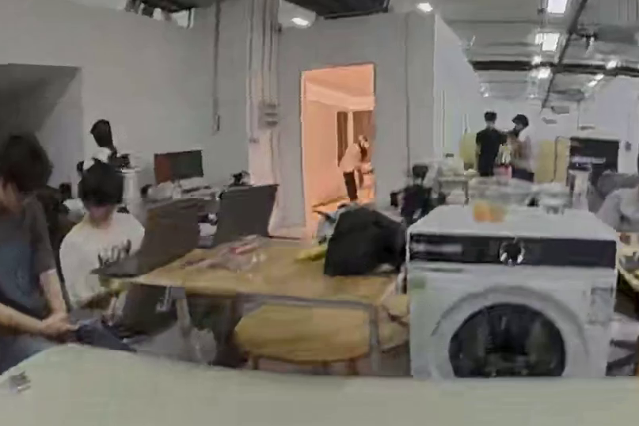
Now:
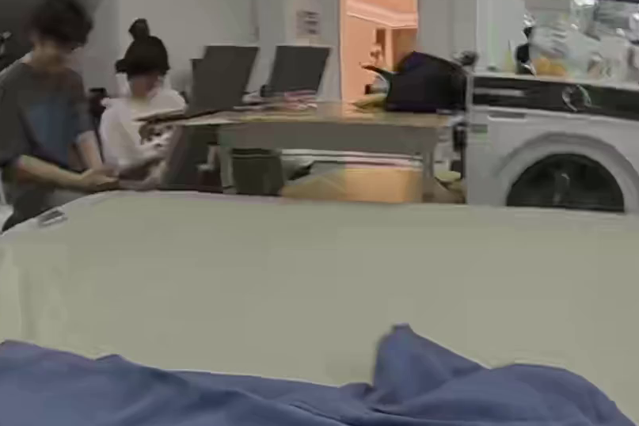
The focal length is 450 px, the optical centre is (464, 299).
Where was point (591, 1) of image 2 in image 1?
[545, 74]
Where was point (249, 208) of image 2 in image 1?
[201, 386]
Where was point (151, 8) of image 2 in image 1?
[115, 100]
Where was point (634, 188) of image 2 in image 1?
[574, 332]
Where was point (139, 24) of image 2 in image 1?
[102, 126]
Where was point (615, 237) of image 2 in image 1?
[544, 420]
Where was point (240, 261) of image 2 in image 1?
out of view
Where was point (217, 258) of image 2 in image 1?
out of view
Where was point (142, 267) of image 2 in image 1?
out of view
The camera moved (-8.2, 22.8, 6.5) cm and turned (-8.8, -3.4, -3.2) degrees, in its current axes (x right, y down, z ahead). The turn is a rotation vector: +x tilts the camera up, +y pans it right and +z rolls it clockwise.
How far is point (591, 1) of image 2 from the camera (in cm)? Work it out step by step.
In image 1: (545, 74)
Lens distortion: too large to triangulate
Estimated depth ≈ 619.1 cm
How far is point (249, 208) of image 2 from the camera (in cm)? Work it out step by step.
In image 1: (201, 386)
Lens distortion: too large to triangulate
Estimated depth ≈ 90.6 cm
